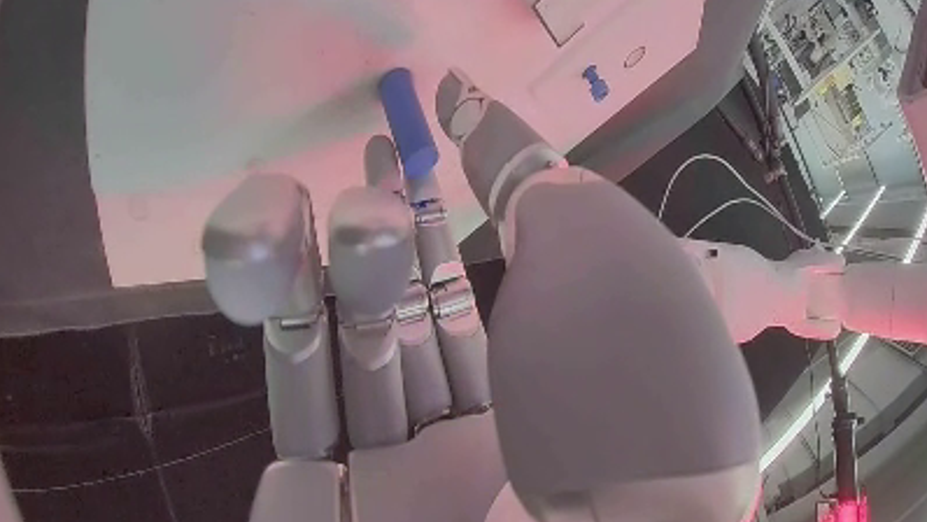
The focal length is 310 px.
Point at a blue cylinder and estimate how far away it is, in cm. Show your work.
Location: (415, 143)
Endpoints: (390, 70), (425, 174)
Span in the image = sqrt((425 - 390)^2 + (174 - 70)^2) = 110 px
Real span: about 4.3 cm
Depth = focal length * real span / span in the image = 310 * 4.3 / 110 = 12.1 cm
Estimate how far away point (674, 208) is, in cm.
71.3
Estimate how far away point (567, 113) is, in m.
0.271
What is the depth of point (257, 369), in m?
0.568
